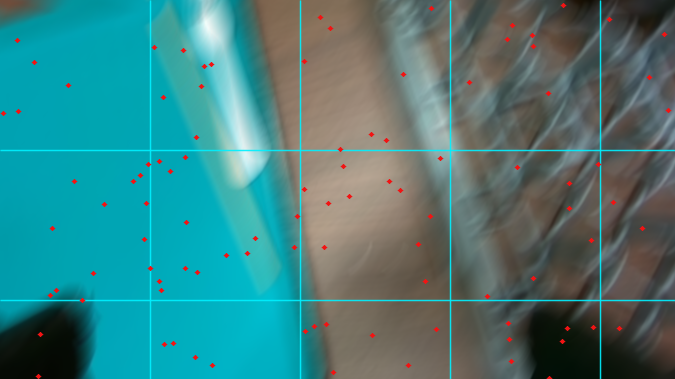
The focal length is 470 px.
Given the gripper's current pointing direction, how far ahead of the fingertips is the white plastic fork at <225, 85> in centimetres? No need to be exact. 29
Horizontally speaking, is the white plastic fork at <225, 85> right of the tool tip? no
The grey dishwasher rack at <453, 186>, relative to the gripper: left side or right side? right
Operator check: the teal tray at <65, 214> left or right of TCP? left
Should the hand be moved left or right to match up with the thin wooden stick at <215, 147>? left
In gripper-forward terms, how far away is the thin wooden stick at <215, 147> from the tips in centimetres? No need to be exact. 27
